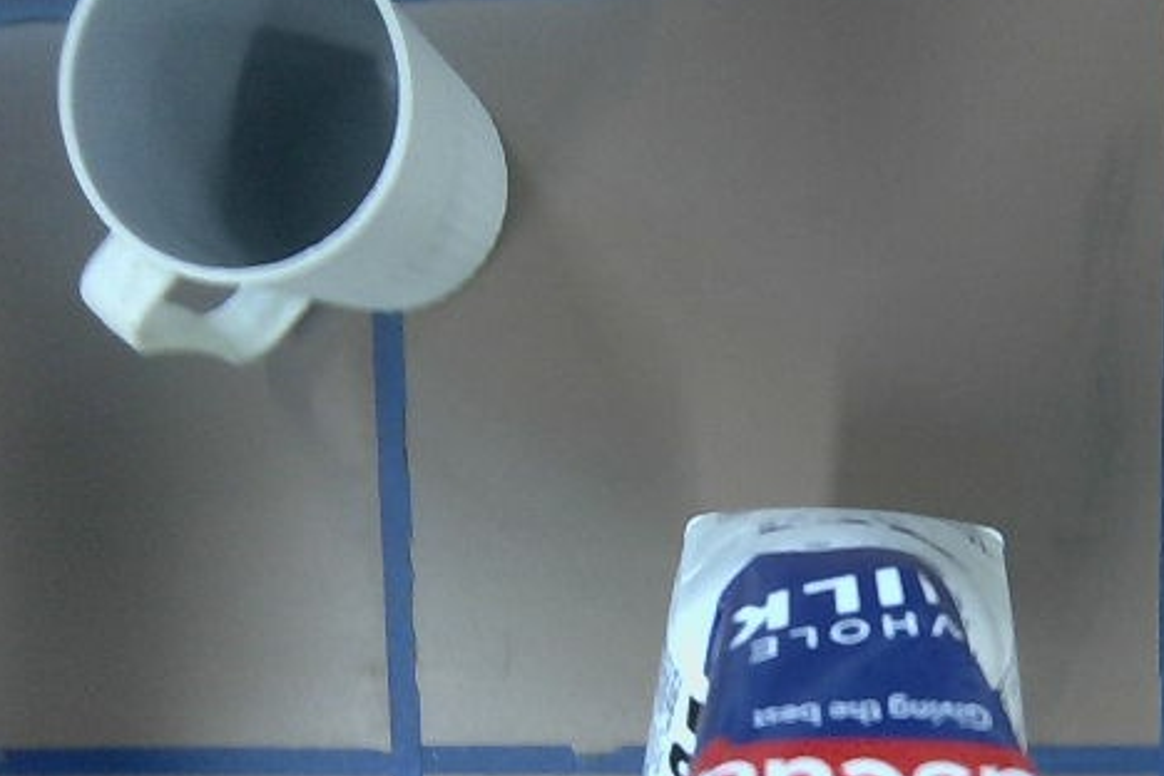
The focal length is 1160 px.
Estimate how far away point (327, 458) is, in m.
0.367
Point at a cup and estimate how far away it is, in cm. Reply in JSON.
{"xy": [274, 145], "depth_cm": 34.2}
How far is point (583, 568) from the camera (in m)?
0.366
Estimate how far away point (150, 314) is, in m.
0.283
